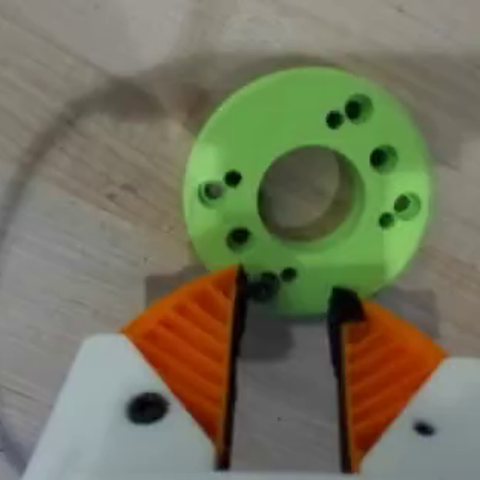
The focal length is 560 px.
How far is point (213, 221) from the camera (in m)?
0.191
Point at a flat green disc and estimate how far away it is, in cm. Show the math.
Location: (240, 154)
Opposite edges: (204, 124), (416, 251)
Size in pixels = sqrt((416 - 204)^2 + (251 - 124)^2) = 247 px
Actual size ≈ 8.5 cm
Depth = focal length * actual size / size in pixels = 560 * 8.5 / 247 = 19.3 cm
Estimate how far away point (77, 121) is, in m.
0.200
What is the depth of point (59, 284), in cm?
21.4
